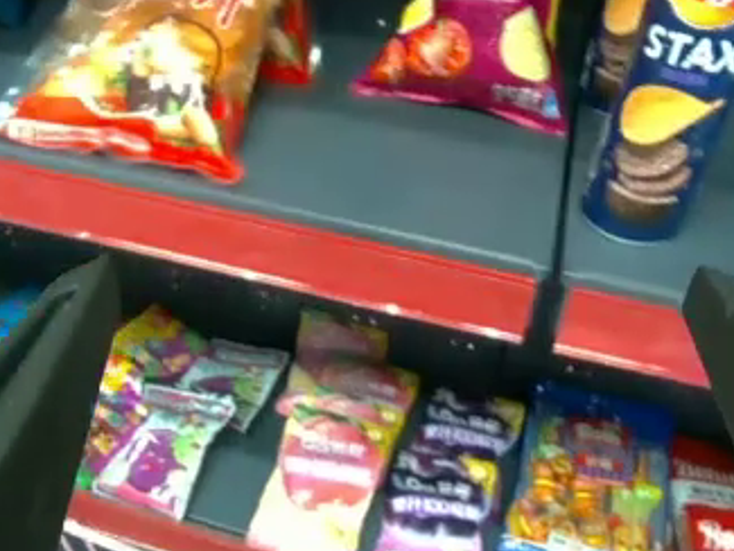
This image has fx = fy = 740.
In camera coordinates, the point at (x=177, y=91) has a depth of 484 millimetres.
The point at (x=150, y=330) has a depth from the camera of 905 millimetres.
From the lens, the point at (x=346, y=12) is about 682 millimetres away.
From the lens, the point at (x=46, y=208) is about 491 millimetres away.
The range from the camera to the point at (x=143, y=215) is 475 millimetres.
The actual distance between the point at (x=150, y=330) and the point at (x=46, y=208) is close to 433 millimetres.
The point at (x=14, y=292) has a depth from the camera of 963 millimetres.
